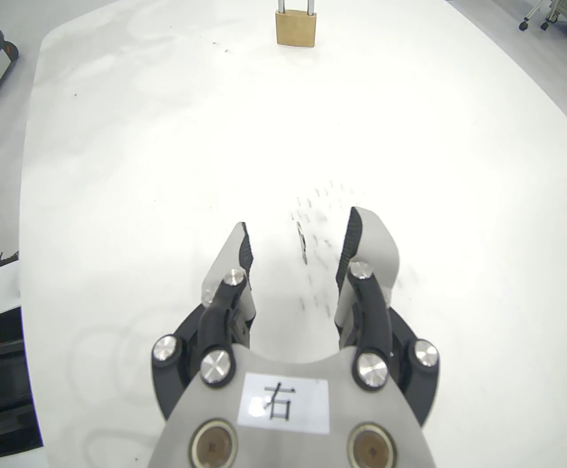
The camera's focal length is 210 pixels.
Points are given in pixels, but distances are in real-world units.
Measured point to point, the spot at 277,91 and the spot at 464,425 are 31.2 centimetres apart.
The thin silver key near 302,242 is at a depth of 16.1 centimetres.
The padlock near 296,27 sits 22.2 centimetres from the camera.
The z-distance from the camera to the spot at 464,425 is 11.7 centimetres.
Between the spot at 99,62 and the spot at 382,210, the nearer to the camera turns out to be the spot at 382,210.
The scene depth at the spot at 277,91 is 21.6 centimetres.
